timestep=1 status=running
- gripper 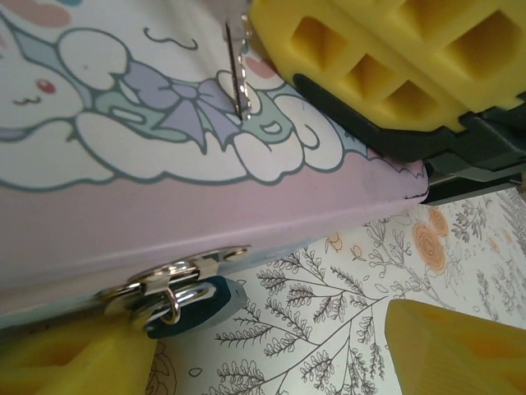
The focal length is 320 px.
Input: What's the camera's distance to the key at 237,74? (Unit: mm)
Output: 62 mm
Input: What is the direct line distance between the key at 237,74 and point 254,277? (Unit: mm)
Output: 96 mm
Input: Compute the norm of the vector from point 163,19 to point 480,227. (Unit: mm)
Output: 362 mm
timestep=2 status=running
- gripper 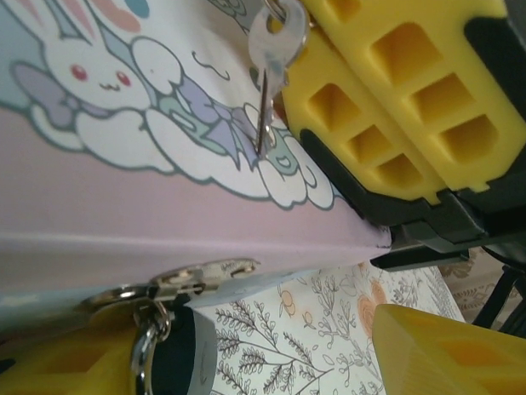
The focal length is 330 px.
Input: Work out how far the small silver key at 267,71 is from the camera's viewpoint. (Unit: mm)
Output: 67 mm
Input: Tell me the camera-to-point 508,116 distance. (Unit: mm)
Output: 61 mm
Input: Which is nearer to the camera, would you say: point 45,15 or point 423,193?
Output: point 45,15
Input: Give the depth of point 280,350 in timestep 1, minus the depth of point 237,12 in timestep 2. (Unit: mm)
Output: 42 mm
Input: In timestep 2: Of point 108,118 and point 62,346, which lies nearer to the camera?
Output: point 108,118
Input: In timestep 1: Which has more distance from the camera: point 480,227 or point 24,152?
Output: point 480,227
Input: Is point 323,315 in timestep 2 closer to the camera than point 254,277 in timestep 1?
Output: no
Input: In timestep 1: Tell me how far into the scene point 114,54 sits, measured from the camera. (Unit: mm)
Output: 51 mm
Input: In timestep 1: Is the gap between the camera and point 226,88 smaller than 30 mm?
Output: no
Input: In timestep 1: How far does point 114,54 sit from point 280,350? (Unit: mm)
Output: 121 mm
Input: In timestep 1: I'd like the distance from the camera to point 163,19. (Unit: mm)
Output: 61 mm
